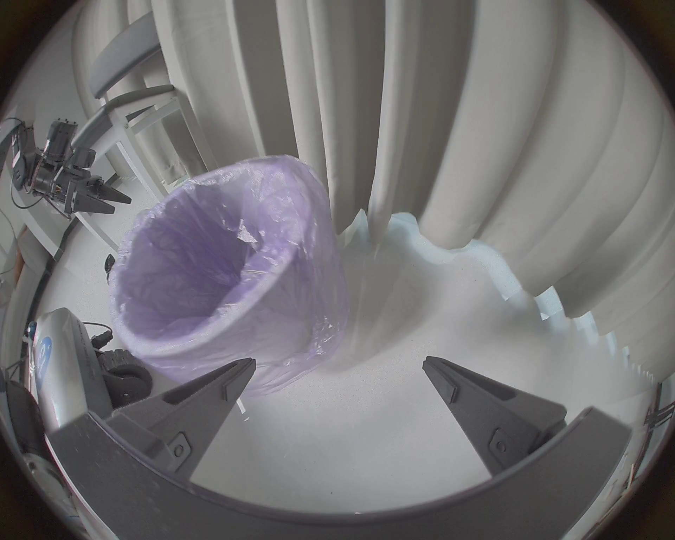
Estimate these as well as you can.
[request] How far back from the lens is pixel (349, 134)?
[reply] About 10 in.
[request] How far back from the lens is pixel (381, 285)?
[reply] About 15 in.
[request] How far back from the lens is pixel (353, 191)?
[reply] About 14 in.
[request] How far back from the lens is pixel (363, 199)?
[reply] About 16 in.
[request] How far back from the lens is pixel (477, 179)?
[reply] About 9 in.
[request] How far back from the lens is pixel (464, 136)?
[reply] About 8 in.
